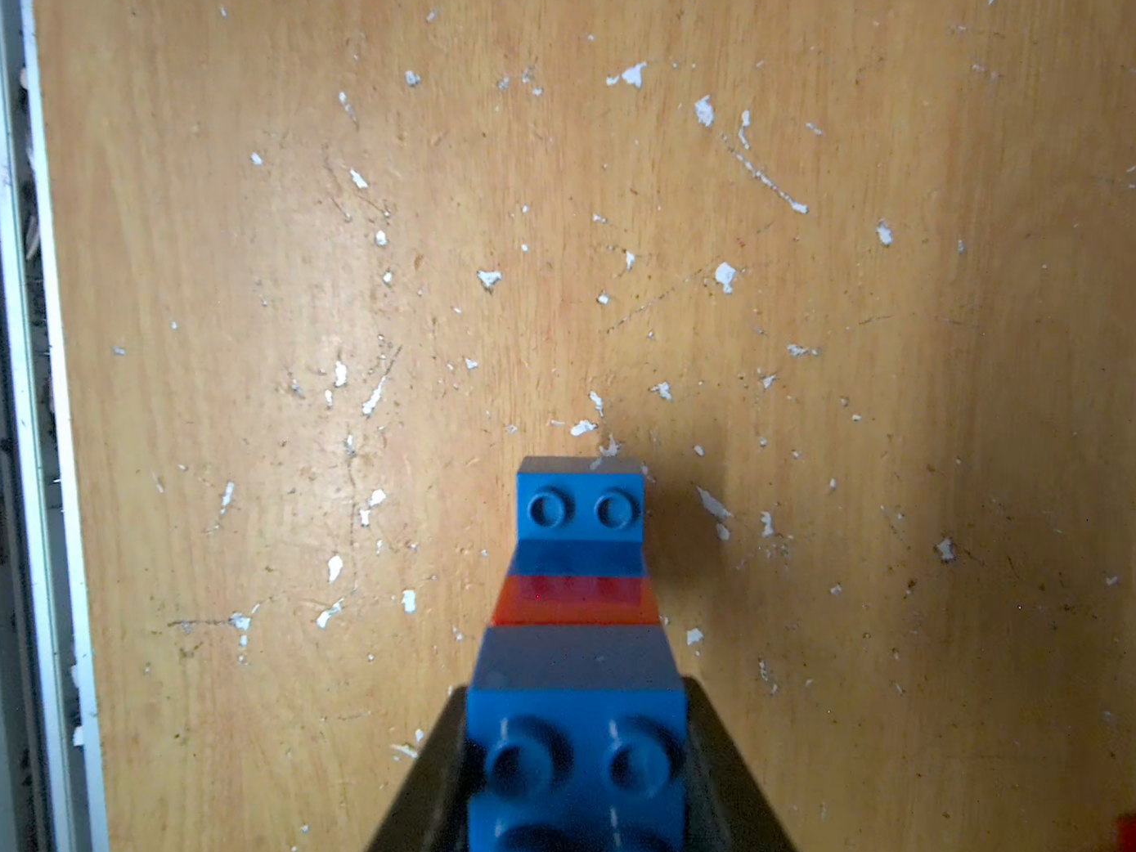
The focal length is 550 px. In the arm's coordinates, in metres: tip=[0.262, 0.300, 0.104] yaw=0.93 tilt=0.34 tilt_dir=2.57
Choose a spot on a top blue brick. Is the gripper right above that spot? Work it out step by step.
Top blue brick: at (577, 498)
Spot straight below the gripper: (561, 714)
Offset right in the picture ≈ 0.002 m
Offset up in the picture ≈ 0.025 m
Picture right, in the arm's axes = (cos(yaw), sin(yaw)) = (cos(0.93), sin(0.93)) = (0.598, 0.802)
Picture up, in the arm's axes = (-sin(yaw), cos(yaw)) = (-0.802, 0.598)
Move = offset right · picture right + offset up · picture up = 0.002 · (0.598, 0.802) + 0.025 · (-0.802, 0.598) = (-0.019, 0.017) m
New position = tip + move = (0.262, 0.300) + (-0.019, 0.017) = (0.243, 0.317) m
Distance to move = √((-0.019)² + 0.017²) = 0.025 m
Lined up (within 0.02 m)? 0.025 ≥ 0.02, so no
